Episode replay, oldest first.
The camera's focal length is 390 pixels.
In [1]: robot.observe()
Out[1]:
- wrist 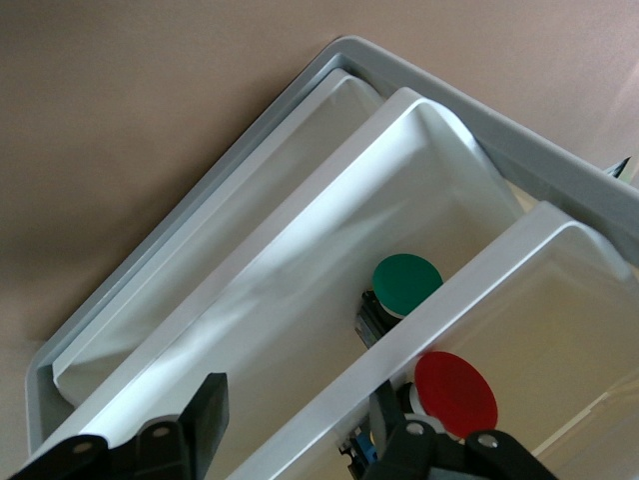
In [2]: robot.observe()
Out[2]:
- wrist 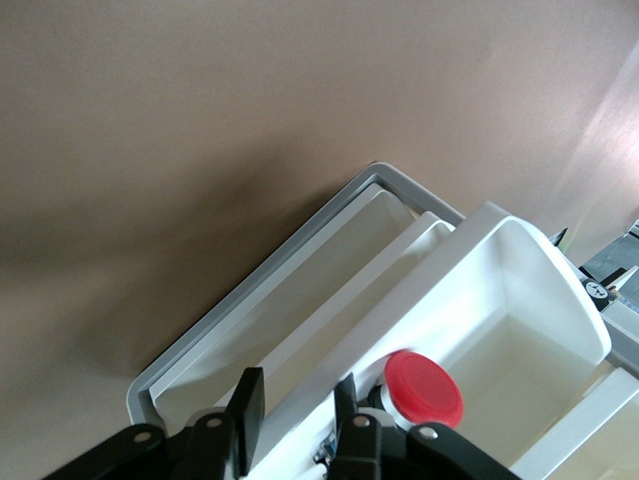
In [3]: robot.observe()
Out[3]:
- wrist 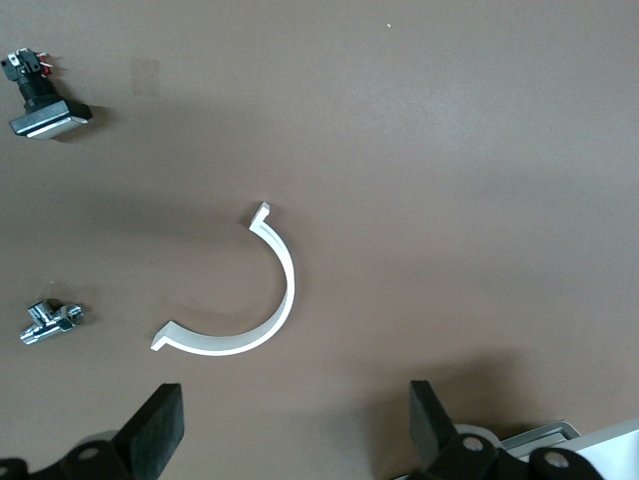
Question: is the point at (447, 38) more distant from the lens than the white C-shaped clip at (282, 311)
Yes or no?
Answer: No

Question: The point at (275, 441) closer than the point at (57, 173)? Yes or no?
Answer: No

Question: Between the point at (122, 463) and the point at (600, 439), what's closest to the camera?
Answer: The point at (122, 463)

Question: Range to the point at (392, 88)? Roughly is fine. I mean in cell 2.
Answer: Approx. 0.29 m

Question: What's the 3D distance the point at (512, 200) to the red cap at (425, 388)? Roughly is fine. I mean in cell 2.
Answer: Approx. 0.45 m

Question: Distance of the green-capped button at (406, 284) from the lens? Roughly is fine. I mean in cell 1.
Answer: Approx. 0.21 m

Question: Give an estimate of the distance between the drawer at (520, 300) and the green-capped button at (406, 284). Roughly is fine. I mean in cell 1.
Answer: Approx. 0.06 m

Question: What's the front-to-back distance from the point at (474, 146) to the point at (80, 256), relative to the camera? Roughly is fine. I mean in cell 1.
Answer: Approx. 0.07 m

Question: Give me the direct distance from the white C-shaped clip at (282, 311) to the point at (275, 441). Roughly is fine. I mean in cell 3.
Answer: Approx. 0.20 m

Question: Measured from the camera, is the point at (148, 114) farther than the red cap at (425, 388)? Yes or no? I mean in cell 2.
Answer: Yes

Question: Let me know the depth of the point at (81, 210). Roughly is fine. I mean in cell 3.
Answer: Approx. 0.37 m

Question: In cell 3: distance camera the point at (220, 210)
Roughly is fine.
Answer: Approx. 0.38 m

